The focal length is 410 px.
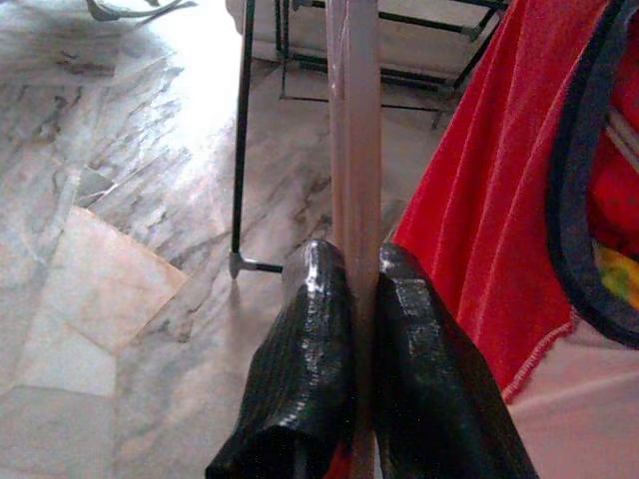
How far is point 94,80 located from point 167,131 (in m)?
0.300

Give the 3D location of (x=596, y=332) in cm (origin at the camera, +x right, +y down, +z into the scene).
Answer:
(16.3, 5.7, 23.7)

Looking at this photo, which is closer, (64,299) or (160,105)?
(64,299)

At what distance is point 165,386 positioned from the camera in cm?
71.0

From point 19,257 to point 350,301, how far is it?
3.131 feet

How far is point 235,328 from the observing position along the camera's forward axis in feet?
2.588

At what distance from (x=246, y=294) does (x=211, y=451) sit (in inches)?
11.41

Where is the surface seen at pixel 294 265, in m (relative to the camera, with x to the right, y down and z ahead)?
(-0.005, 0.006, 0.082)

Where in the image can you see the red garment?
(499, 190)

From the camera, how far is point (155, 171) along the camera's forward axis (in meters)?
0.986

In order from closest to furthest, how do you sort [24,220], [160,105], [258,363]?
[258,363]
[24,220]
[160,105]

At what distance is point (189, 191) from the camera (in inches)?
37.99

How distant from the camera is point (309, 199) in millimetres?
1012

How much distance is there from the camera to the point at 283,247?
91.4 cm

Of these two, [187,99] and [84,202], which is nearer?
[84,202]

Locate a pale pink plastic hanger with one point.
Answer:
(354, 130)

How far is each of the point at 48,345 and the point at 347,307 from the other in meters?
0.837

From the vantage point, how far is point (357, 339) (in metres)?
0.074

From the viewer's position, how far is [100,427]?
660 mm
